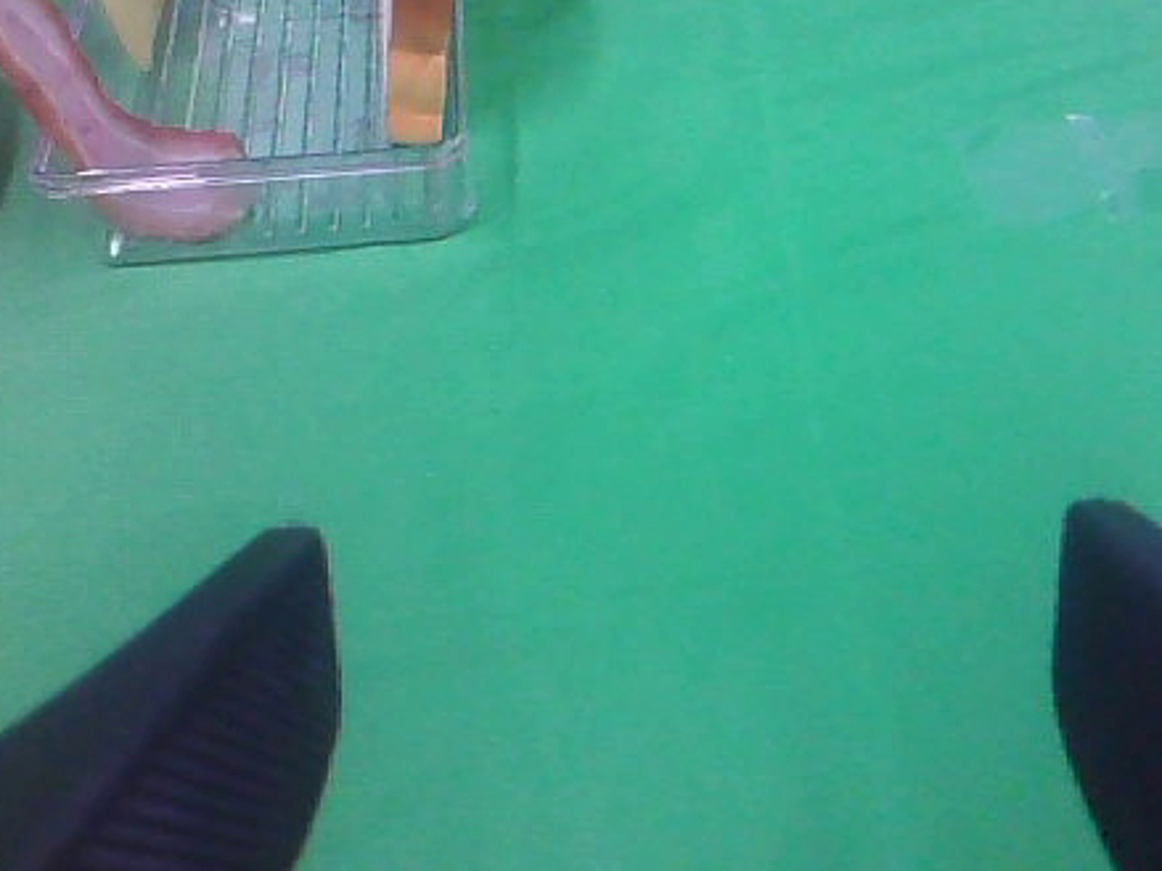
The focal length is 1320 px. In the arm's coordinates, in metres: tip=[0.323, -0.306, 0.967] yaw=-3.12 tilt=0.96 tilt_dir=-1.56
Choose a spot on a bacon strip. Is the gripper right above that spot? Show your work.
Bacon strip: at (19, 25)
Where the gripper would land: below the image
Error right in the image ≈ -0.193 m
Error up in the image ≈ 0.246 m
Image right, in the arm's axes = (cos(yaw), sin(yaw)) = (cos(-3.12), sin(-3.12)) = (-1.000, -0.022)
Image up, in the arm's axes = (-sin(yaw), cos(yaw)) = (0.022, -1.000)
Move = error right × image right + error up × image up = -0.193 × (-1.000, -0.022) + 0.246 × (0.022, -1.000) = (0.198, -0.242) m
Goal = tip + move = (0.323, -0.306) + (0.198, -0.242) = (0.521, -0.548) m
Length of the move = √(0.198² + (-0.242)²) = 0.313 m
Lined up (within 0.02 m)? 0.313 ≥ 0.02, so no
